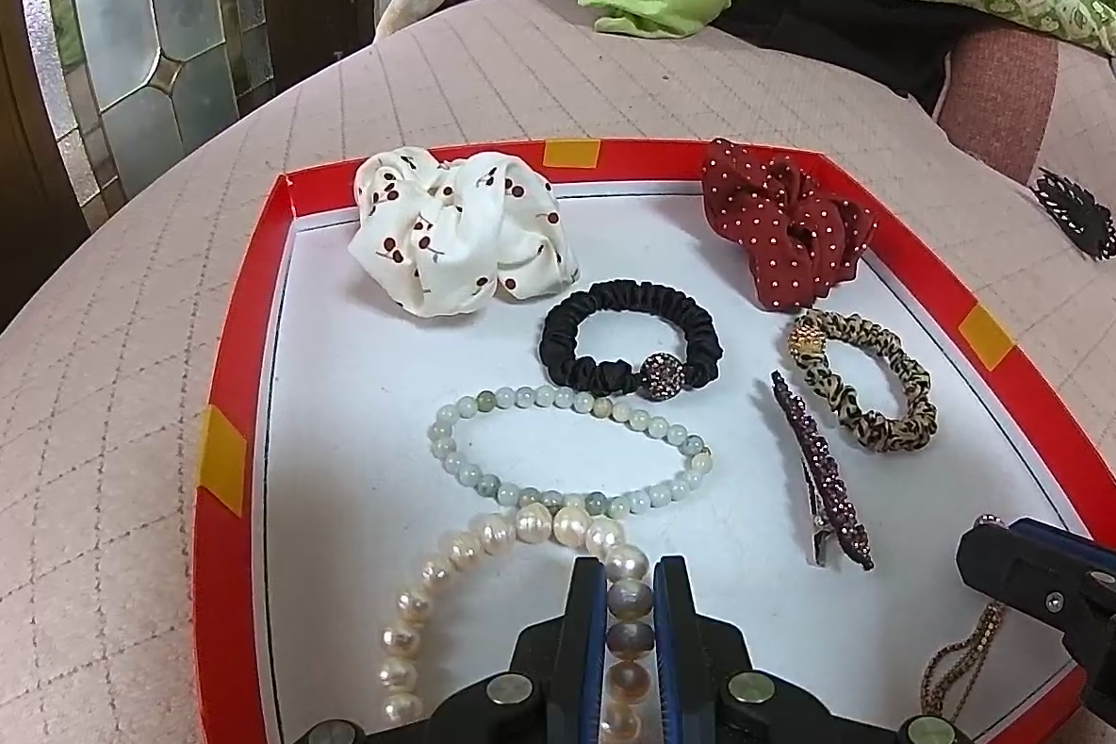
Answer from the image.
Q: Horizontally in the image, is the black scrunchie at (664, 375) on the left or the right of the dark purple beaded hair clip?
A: left
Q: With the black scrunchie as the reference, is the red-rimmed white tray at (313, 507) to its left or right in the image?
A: left
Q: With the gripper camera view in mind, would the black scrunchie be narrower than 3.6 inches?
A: yes
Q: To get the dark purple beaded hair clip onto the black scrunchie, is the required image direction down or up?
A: up
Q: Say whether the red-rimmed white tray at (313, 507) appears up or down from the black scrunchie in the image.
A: down
